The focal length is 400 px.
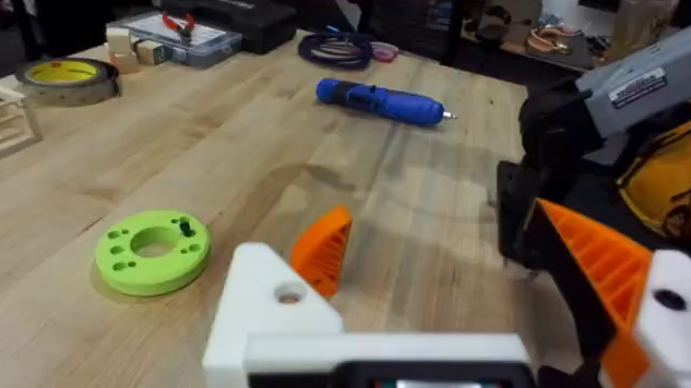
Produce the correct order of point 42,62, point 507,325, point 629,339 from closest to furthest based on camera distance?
point 629,339 → point 507,325 → point 42,62

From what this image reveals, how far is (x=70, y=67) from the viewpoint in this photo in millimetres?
565

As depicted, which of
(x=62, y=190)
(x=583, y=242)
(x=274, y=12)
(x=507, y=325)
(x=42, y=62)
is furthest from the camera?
(x=274, y=12)

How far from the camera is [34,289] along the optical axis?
0.31 m

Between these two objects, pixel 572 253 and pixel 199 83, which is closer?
pixel 572 253

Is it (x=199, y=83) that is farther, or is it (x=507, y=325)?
(x=199, y=83)

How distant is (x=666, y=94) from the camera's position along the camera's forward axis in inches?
12.79

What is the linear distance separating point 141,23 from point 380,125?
18.65 inches

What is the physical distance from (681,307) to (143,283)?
31.8cm

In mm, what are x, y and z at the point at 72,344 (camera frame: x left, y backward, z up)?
(191, -276, -106)

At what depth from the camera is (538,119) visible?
1.227 ft

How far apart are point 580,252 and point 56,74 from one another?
0.66 m

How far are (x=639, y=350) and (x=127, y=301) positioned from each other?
325 millimetres

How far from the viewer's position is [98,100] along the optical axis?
541mm

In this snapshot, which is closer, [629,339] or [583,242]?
[629,339]

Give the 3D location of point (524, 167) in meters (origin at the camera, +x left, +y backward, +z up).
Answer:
(-0.202, -0.450, 0.030)

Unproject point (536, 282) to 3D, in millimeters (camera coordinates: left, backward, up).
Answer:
(-191, -399, -89)

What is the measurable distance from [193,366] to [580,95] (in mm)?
388

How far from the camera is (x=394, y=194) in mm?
480

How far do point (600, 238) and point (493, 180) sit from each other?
0.42m

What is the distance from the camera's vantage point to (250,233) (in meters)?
0.39

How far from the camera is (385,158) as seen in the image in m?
0.55

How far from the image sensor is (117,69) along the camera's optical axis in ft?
1.88
